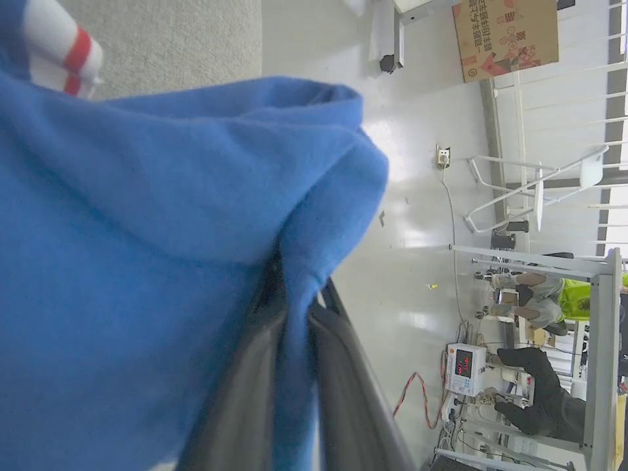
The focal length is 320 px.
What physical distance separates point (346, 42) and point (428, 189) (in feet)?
2.99

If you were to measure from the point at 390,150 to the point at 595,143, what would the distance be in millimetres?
2320

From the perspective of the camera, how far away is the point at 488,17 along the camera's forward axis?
194.2 centimetres

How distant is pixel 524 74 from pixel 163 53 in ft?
10.31

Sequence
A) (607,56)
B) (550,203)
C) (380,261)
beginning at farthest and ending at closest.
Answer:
1. (550,203)
2. (607,56)
3. (380,261)

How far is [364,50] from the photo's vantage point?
3.707 feet

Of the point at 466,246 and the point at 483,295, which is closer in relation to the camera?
the point at 466,246

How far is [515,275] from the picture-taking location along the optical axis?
103.08 inches

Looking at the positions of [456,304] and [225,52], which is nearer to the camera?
[225,52]

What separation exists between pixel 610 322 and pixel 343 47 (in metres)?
1.84

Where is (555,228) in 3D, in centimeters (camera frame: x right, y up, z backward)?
(221.9, 6.3, -313.0)

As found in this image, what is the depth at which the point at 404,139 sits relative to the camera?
143.5 centimetres

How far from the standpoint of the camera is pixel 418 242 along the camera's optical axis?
5.297 ft

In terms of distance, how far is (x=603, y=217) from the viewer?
2920 mm

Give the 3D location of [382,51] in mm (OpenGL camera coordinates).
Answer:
(258, 697, -1237)

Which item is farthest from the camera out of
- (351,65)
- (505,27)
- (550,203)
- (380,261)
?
(550,203)

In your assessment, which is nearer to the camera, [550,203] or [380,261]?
[380,261]

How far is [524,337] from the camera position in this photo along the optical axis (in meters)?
2.66

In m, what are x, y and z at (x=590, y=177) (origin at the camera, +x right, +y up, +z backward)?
(1.880, 0.395, -2.311)

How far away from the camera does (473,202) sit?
242.5cm

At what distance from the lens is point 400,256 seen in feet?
4.78

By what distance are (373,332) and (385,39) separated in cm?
113.1

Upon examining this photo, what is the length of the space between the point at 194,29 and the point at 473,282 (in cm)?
266.1
